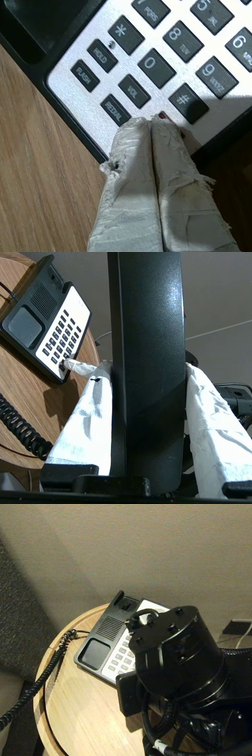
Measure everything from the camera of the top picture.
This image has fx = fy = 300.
> Longest visible extent of the keys located at (x=183, y=41)? (in mm) Roughly is fine. Tell me briefly.
The estimated length of the keys located at (x=183, y=41) is 14mm.
> What is the depth value of the keys located at (x=183, y=41)? (in mm) Roughly is fine. Tell me briefly.
Seen from the camera, the keys located at (x=183, y=41) lies at a depth of 122mm.
